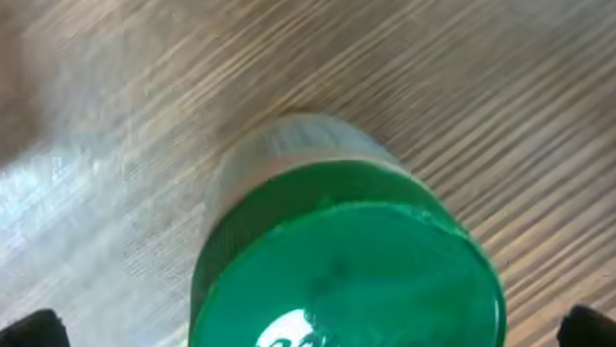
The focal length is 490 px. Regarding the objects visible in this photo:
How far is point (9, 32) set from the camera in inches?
5.80

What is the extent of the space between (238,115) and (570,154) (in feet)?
0.419

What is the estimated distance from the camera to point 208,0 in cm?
15.2

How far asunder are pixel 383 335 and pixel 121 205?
0.110 meters

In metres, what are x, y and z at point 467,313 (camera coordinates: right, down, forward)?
(0.031, 0.028, 0.095)

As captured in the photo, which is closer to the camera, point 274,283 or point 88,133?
point 274,283

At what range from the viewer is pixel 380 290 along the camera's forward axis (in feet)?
0.301

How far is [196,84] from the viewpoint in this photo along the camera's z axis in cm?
15.9

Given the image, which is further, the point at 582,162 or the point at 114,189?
the point at 582,162

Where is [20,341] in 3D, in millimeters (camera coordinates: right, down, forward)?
(-48, 28, 82)

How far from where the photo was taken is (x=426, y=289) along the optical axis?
93mm

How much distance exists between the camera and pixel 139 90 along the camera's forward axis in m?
0.157

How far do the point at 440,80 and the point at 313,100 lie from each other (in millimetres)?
46

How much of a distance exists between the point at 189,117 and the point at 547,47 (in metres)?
0.129

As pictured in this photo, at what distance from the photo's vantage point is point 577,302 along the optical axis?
209 mm

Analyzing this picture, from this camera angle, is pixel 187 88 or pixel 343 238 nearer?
pixel 343 238

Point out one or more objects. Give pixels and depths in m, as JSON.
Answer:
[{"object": "jar", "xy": [346, 313], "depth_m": 0.092}]

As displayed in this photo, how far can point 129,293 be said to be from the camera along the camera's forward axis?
0.589 feet
